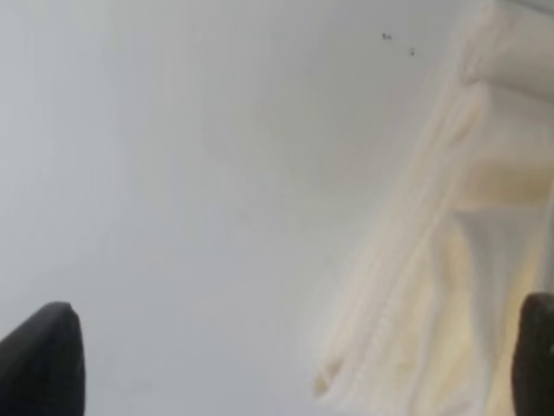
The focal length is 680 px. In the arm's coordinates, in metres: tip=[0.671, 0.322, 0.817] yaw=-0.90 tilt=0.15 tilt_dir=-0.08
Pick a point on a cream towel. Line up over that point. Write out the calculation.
Cream towel: pixel (490, 258)
Where the gripper would land: (255, 182)
Error right in the image ≈ 0.070 m
Error up in the image ≈ -0.024 m
Image right, in the arm's axes = (cos(yaw), sin(yaw)) = (cos(-0.90), sin(-0.90)) = (0.622, -0.783)
Image up, in the arm's axes = (-sin(yaw), cos(yaw)) = (0.783, 0.622)
Move = error right × image right + error up × image up = 0.070 × (0.622, -0.783) + (-0.024) × (0.783, 0.622) = (0.025, -0.070) m
New position = tip + move = (0.671, 0.322) + (0.025, -0.070) = (0.696, 0.252) m
Length of the move = √(0.025² + (-0.070)²) = 0.074 m
Lined up before the move (within 0.02 m)? 0.074 ≥ 0.02, so no
